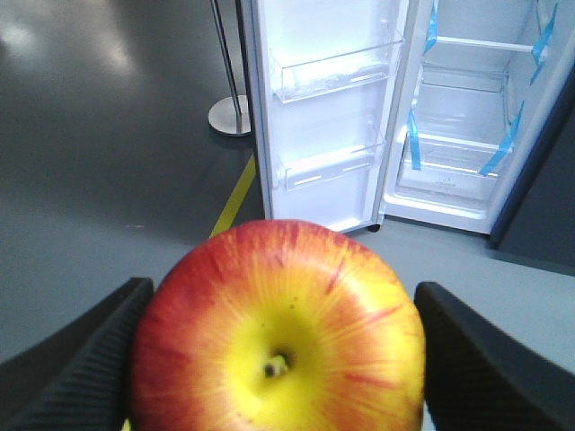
Estimate the distance from the camera to pixel [299, 193]. 1.25 meters
So how far away from us is pixel [520, 145] in this picture? 1.21 meters
From the camera, how far is pixel [53, 359]? 0.08 meters
Which is nearer to the camera, would you say: pixel [29, 106] or pixel [260, 382]? Pixel [260, 382]
depth from camera for pixel [559, 228] 1.26 meters
